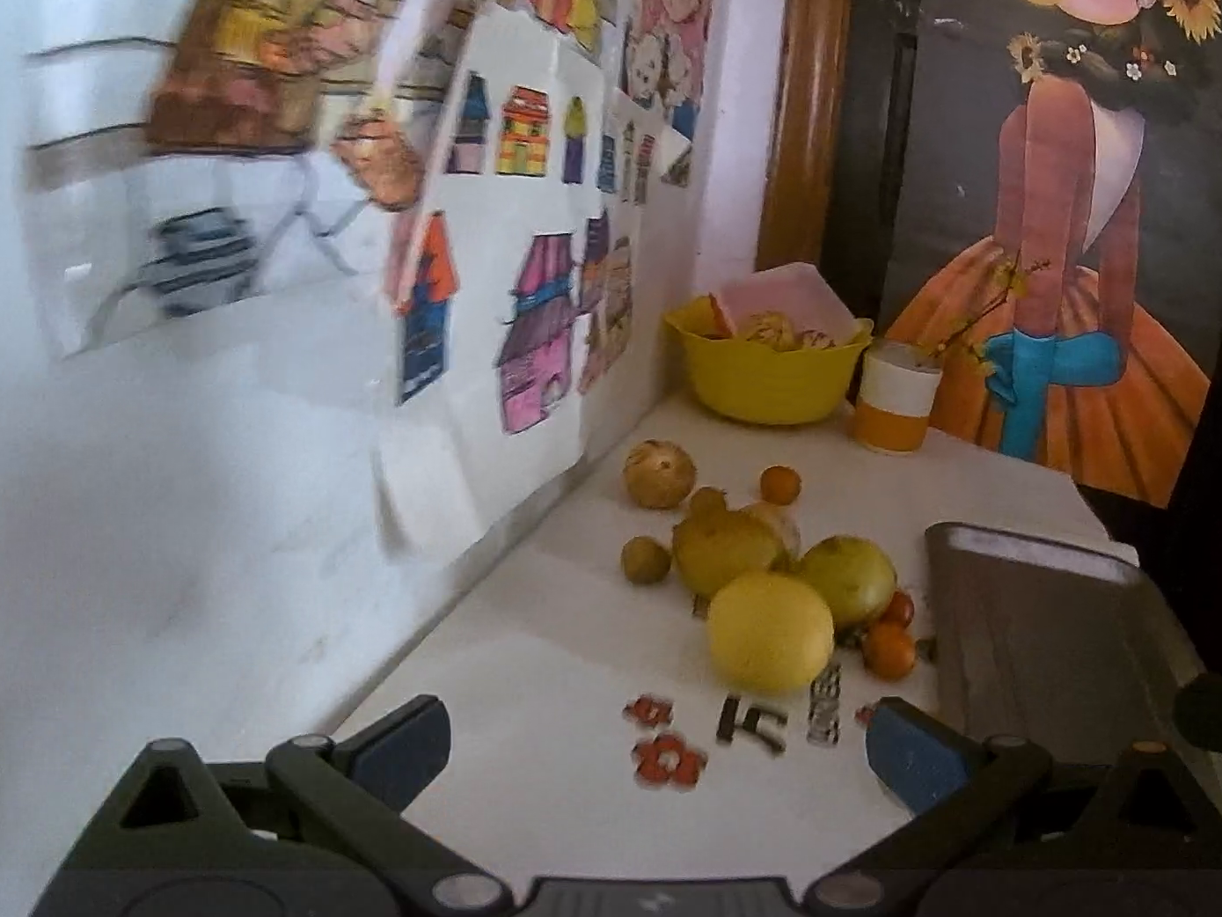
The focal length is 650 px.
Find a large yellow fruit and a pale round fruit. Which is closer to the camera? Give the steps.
Large yellow fruit: pixel (767, 626), depth ~ 28.9 cm
Pale round fruit: pixel (660, 475), depth ~ 45.1 cm
Depths: 28.9 < 45.1
Closer to the camera: large yellow fruit
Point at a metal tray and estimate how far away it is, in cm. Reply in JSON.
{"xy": [1060, 646], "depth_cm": 36.3}
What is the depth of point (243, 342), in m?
0.165
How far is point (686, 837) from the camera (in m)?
0.229
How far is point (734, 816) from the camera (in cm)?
24.1
